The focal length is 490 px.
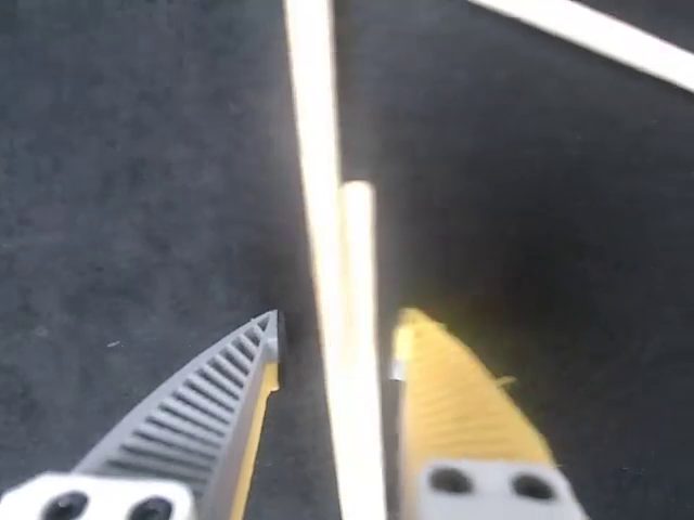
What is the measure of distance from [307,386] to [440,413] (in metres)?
0.036

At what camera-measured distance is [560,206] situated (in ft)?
0.331

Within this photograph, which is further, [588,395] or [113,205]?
[588,395]

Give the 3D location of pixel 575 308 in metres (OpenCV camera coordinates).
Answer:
(0.054, 0.012, 0.110)

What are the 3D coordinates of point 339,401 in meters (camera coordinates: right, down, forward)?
(0.001, 0.035, 0.116)

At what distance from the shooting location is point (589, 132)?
3.75 inches

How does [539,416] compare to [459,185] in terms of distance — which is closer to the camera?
[459,185]

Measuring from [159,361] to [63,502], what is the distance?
1.74 inches

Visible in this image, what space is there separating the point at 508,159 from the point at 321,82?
39 millimetres

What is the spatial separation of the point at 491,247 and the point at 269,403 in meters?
0.063

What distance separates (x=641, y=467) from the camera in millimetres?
129

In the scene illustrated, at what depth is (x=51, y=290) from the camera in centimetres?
10.4

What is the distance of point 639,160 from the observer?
0.321 feet

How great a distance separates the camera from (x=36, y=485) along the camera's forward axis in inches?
2.76

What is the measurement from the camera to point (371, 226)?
10.1 centimetres

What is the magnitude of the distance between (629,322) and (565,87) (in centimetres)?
5.6

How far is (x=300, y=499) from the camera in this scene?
0.131 m

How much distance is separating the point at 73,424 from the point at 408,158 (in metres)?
0.099

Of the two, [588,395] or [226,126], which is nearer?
[226,126]

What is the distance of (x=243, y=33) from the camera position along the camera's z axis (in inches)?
3.40

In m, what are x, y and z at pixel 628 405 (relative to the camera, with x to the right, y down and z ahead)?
(0.072, 0.037, 0.122)
